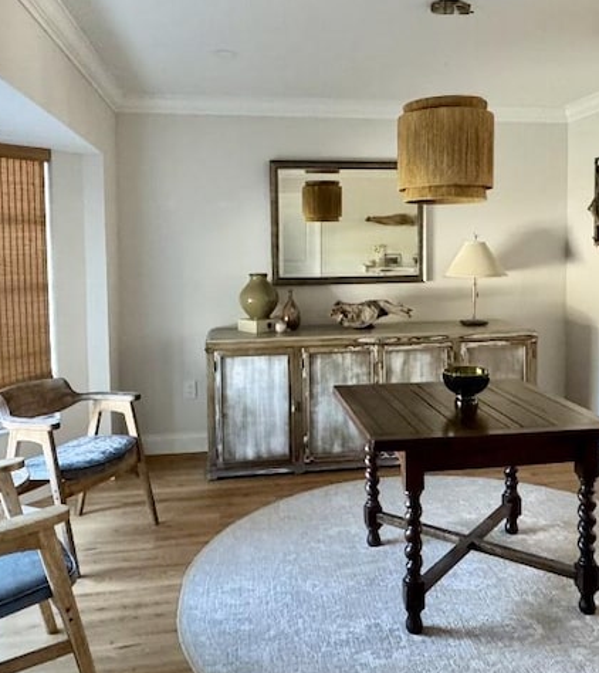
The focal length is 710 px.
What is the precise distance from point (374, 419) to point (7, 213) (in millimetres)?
2537

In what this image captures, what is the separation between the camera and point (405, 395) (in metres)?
3.17

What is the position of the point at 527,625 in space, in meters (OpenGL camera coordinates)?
(0.83, -1.05, -2.55)

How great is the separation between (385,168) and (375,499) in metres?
2.53

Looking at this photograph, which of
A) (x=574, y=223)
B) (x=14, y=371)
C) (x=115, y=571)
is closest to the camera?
(x=115, y=571)

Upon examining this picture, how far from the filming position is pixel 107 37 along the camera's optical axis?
3405mm

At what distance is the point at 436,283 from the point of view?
5.08m

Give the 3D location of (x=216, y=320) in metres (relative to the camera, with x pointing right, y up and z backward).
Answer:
(-0.57, 0.11, -4.89)

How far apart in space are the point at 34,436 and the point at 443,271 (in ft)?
10.1

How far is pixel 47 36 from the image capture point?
308cm

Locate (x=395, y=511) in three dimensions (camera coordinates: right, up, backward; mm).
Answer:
(495, -903, -3632)

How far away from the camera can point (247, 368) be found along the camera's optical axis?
170 inches

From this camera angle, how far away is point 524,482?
416cm

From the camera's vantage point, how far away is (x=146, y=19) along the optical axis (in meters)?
3.14

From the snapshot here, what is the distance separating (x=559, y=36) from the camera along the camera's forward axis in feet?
11.0

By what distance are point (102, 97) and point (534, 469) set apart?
11.5ft

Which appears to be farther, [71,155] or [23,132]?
[71,155]

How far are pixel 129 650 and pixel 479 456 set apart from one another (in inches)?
55.0

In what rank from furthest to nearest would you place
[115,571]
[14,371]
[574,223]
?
[574,223] > [14,371] > [115,571]

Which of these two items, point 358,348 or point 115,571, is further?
point 358,348

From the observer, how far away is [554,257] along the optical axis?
5202mm

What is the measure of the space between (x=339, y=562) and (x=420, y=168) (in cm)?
174
